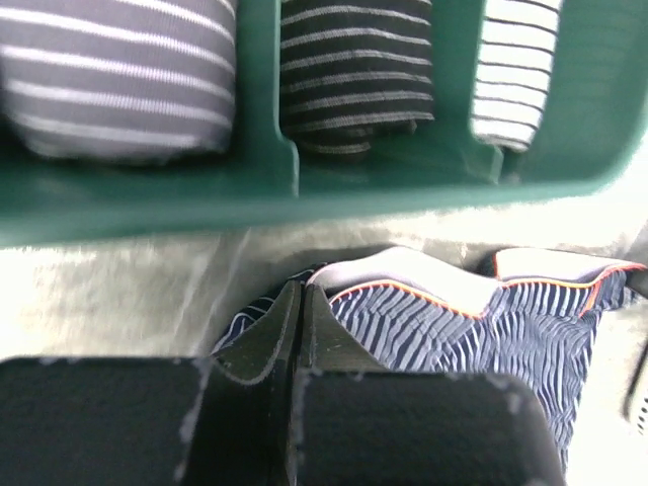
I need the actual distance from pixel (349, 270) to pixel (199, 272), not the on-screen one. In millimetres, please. about 67 millimetres
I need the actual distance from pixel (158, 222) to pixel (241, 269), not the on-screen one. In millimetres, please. about 102 millimetres
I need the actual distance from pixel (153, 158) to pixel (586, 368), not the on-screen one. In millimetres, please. about 368 millimetres
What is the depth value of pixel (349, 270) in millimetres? about 184 millimetres
